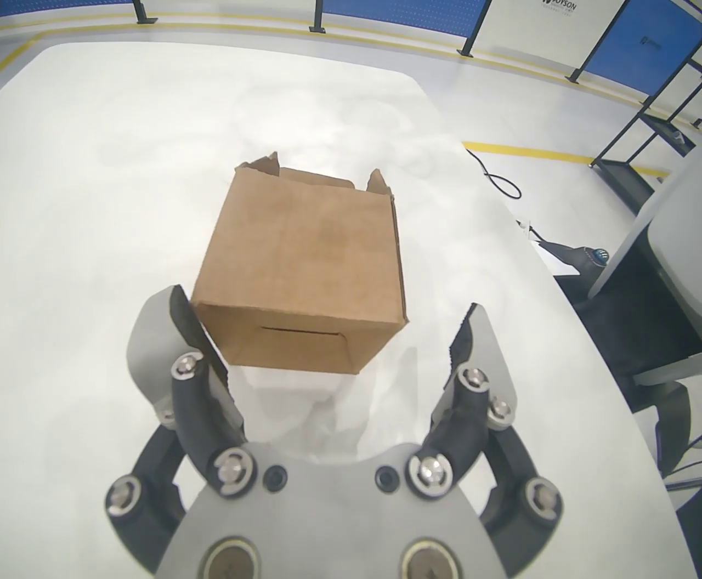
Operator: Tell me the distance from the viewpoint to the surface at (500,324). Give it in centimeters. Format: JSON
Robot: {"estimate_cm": 21.1}
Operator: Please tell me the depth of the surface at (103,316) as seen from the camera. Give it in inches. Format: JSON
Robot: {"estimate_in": 6.2}
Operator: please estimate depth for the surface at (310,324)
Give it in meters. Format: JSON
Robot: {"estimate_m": 0.102}
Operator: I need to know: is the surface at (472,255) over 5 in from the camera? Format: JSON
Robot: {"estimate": true}
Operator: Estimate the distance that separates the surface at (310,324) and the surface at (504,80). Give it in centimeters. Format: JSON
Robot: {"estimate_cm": 335.7}
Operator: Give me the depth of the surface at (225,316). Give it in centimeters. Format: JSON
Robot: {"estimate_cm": 10.1}
